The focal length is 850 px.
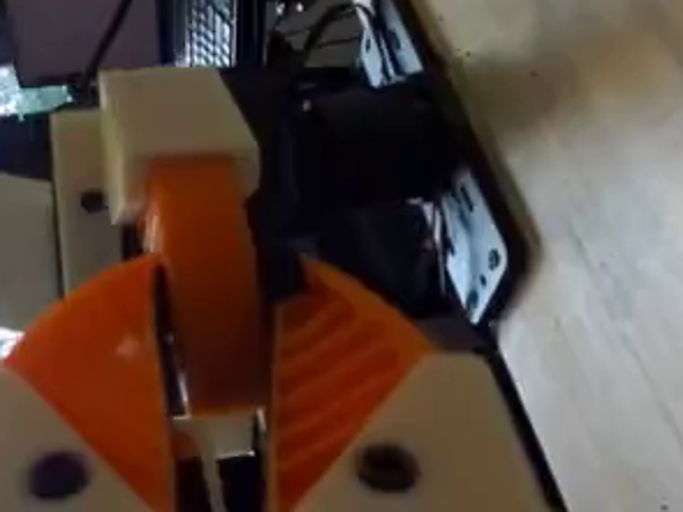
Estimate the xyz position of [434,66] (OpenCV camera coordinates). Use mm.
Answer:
(46, -98, 449)

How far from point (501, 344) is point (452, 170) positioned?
0.089 m

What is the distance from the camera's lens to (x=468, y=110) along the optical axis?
42.5cm

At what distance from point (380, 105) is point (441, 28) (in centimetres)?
4.8

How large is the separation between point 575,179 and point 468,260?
0.100 metres

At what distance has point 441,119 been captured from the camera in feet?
1.436

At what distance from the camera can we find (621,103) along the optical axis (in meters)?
0.308

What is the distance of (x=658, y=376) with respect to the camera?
31.7cm

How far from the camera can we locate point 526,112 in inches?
14.65

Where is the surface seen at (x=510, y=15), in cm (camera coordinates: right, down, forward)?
(6.9, -10.1, 37.0)

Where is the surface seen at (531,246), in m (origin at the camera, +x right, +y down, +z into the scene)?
(0.081, -0.004, 0.389)

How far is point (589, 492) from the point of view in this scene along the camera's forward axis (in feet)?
1.236

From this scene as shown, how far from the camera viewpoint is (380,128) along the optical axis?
1.439 ft

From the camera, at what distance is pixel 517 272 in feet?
1.322

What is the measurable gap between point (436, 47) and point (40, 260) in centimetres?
24.4

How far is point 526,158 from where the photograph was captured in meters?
0.380

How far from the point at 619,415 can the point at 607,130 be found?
0.109 metres
